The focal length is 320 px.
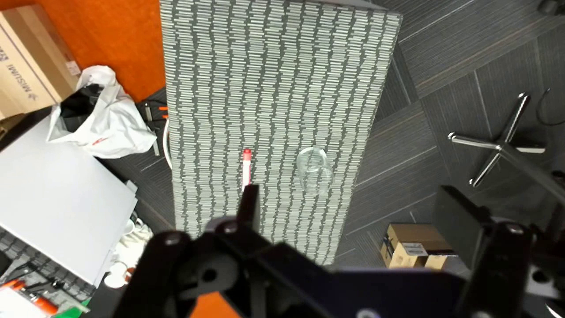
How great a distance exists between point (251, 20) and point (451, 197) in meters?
0.582

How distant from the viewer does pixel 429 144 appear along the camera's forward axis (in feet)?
5.112

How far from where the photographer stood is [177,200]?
84.6cm

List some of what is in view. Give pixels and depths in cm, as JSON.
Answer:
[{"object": "cardboard box", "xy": [417, 243], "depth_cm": 174.3}]

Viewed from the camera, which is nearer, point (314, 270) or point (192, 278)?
point (314, 270)

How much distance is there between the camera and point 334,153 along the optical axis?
82.4cm

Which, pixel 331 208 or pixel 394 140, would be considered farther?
pixel 394 140

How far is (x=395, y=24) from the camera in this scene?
67.1 centimetres

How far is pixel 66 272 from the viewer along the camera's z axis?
0.979m

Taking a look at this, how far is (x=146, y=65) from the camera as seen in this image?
116.9 centimetres

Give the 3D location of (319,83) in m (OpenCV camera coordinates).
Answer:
(0.076, -0.168, 0.717)

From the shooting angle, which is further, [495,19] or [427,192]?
[427,192]

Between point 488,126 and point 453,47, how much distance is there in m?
0.464

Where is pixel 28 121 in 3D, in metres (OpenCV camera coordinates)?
(-0.903, -0.135, 1.140)

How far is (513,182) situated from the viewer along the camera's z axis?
69.06 inches

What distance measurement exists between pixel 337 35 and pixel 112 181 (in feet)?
3.659

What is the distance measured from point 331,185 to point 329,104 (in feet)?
0.786

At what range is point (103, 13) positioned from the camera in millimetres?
1079
